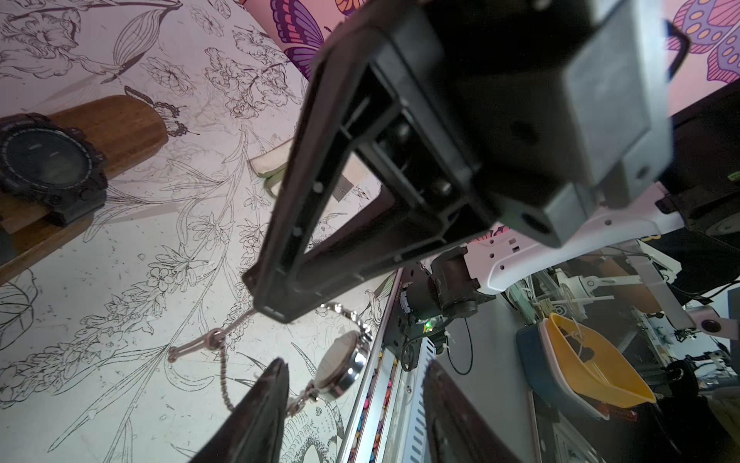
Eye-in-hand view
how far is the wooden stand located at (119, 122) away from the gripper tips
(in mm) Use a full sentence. Measured from the fingertips, the wooden stand located at (119, 122) is 264mm away.
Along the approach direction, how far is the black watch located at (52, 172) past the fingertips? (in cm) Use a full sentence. The forward distance from the fingertips along the gripper's axis to the black watch located at (52, 172) is 10.1cm.
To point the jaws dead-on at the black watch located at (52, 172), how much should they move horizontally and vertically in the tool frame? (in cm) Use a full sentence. To line the gripper up with the black watch located at (52, 172) in its own frame, it should move 19.6cm left and 4.2cm up.
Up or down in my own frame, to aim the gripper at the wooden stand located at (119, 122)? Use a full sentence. For pointing at the wooden stand located at (119, 122), the required vertical shift in the end effector's frame is up.
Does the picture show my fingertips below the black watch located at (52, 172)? Yes.
